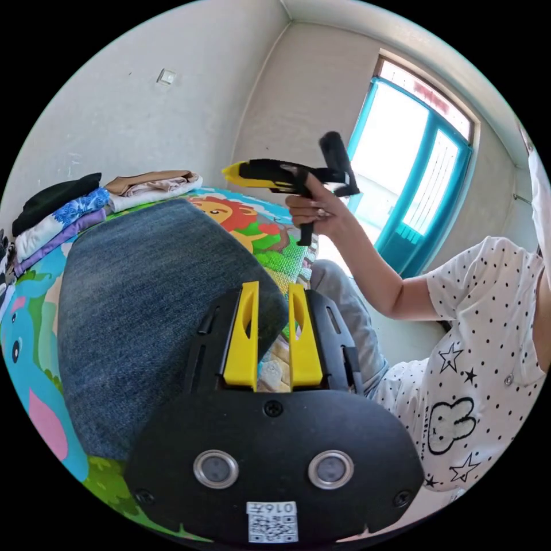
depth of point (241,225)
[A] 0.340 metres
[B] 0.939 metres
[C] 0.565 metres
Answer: [C] 0.565 metres
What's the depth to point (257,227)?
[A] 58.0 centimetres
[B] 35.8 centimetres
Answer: [A] 58.0 centimetres
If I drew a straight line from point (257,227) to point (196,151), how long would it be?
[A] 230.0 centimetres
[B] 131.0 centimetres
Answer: [B] 131.0 centimetres
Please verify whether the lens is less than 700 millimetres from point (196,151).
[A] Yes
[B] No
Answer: [B] No
